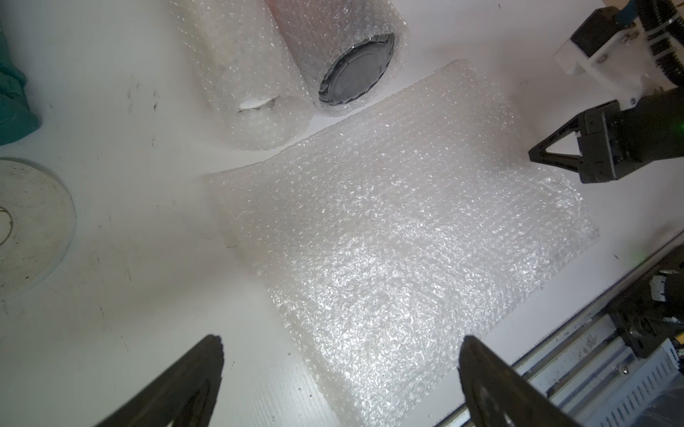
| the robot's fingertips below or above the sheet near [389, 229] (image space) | below |
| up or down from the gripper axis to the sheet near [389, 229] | down |
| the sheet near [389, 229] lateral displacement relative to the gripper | 5.8 cm to the right |
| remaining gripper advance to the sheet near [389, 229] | 18.5 cm |
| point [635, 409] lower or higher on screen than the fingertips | lower |
